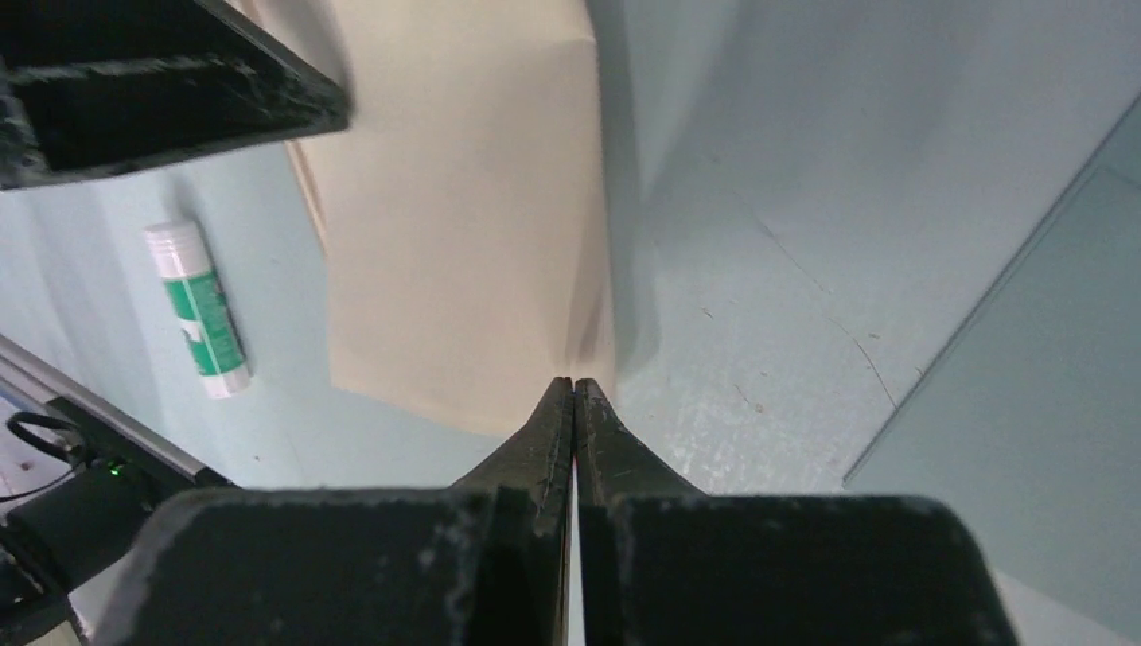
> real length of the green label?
5 cm
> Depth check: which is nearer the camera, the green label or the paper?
the paper
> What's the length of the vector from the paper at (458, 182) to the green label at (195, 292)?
16 cm
